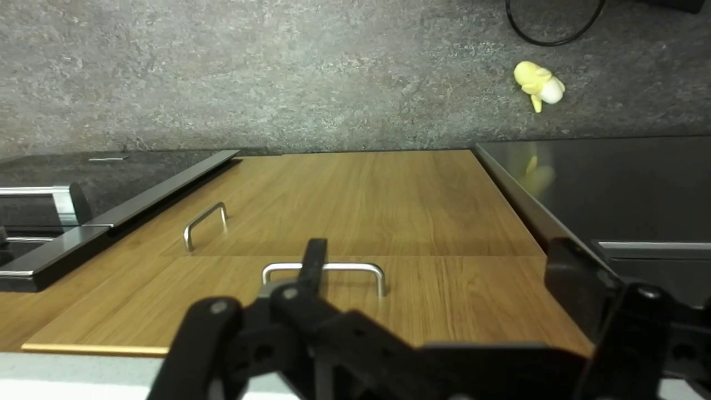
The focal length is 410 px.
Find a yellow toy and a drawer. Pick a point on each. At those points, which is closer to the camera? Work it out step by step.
Yellow toy: at (541, 85), depth: about 91.6 cm
Drawer: at (460, 299), depth: about 33.5 cm
Depths: 33.5 < 91.6
Answer: drawer
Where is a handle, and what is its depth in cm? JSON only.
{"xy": [223, 211], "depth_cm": 58.1}
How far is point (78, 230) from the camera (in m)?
0.51
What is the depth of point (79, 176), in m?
0.85
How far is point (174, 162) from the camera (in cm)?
92.0
